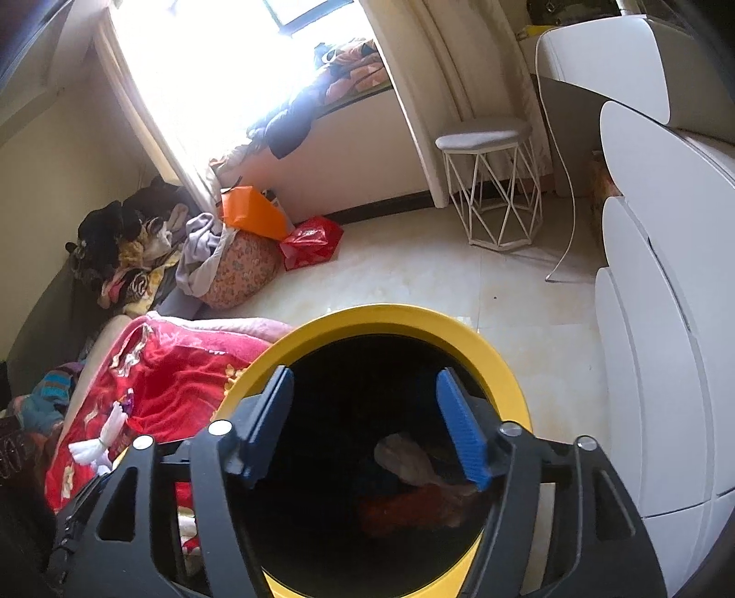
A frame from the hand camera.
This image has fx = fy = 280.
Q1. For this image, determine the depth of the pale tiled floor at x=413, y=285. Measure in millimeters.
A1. 1053 millimeters from the camera.

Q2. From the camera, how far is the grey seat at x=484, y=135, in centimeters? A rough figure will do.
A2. Looks like 70 centimeters.

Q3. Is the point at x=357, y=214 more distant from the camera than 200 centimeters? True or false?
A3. False.

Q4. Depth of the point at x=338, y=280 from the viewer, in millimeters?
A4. The depth is 1288 millimeters.

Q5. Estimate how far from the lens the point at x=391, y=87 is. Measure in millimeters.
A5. 953 millimeters from the camera.

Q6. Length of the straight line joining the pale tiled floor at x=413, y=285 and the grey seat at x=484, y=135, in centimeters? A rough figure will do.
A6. About 60 centimeters.

